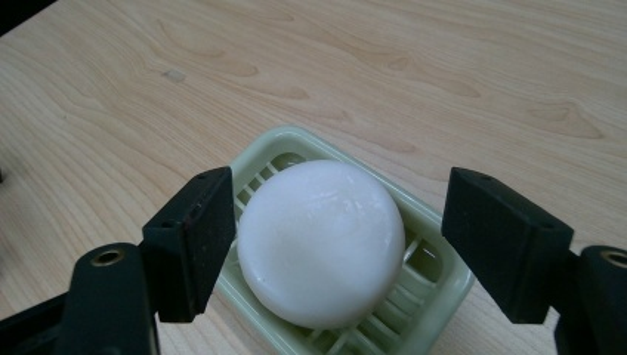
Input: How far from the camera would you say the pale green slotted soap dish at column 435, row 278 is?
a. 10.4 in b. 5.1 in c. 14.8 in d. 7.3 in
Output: b.
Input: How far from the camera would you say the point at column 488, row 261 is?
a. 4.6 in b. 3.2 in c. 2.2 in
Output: b.
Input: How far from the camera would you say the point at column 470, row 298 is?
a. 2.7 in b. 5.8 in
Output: b.
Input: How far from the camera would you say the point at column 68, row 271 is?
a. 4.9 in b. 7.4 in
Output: b.
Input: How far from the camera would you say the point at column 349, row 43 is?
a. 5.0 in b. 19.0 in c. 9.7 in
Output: c.
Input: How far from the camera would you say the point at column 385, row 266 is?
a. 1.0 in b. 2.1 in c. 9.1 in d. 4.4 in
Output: d.
